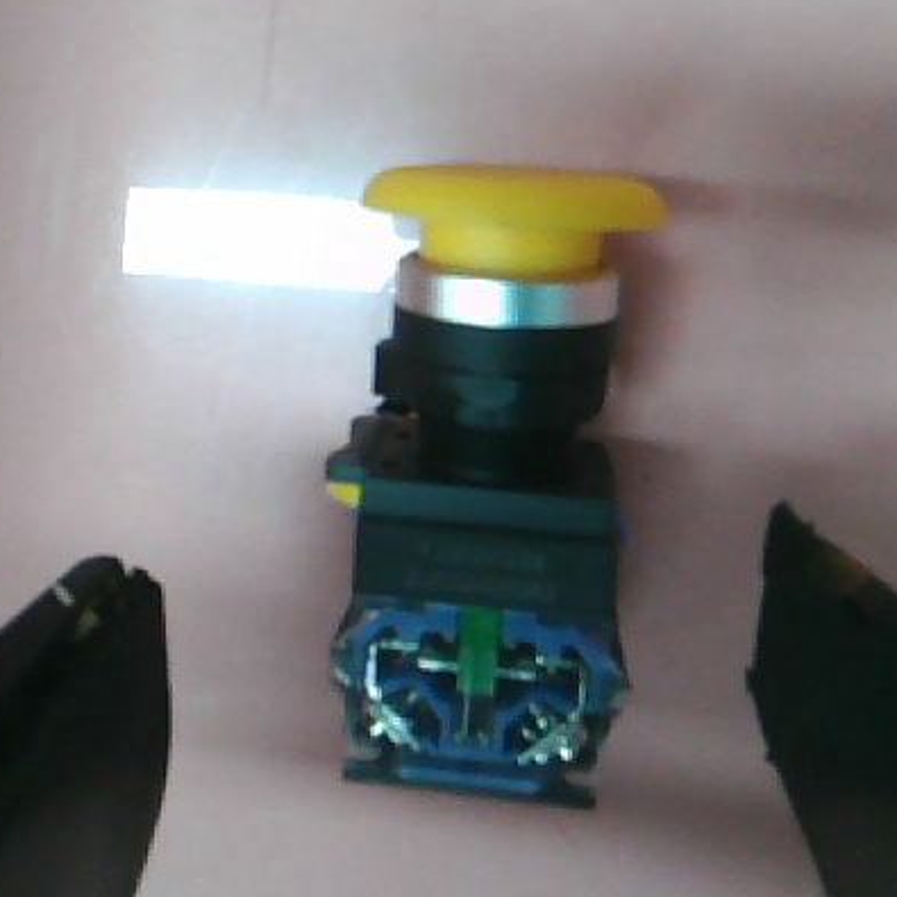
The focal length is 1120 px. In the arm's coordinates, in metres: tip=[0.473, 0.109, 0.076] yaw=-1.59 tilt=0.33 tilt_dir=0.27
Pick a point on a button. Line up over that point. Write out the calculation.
Button: at (489, 489)
Going straight down, the gripper lands at: (473, 582)
Offset right in the image: about 0.002 m
Offset up in the image: about 0.011 m
Image right, in the arm's axes = (cos(yaw), sin(yaw)) = (cos(-1.59), sin(-1.59)) = (-0.019, -1.000)
Image up, in the arm's axes = (-sin(yaw), cos(yaw)) = (1.000, -0.019)
Move = offset right * image right + offset up * image up = 0.002 * (-0.019, -1.000) + 0.011 * (1.000, -0.019) = (0.011, -0.002) m
Goal = tip + move = (0.473, 0.109) + (0.011, -0.002) = (0.484, 0.107) m
Distance to move = sqrt(0.011^2 + (-0.002)^2) = 0.011 m
Lined up to begin with (within 0.02 m)? 0.011 < 0.02, so yes
